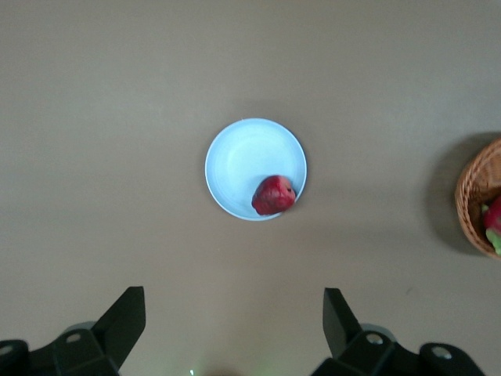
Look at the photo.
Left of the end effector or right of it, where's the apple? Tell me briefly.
The apple is positioned to the gripper's right.
